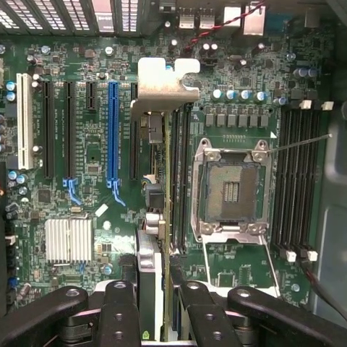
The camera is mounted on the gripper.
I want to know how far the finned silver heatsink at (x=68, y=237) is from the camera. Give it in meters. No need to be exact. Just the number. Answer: 0.28
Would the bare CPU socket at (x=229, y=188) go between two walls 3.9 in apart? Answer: yes
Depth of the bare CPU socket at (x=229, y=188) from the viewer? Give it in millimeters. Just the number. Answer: 278
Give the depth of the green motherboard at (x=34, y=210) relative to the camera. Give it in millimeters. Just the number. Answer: 279
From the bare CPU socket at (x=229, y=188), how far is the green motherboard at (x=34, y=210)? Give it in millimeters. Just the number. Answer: 192
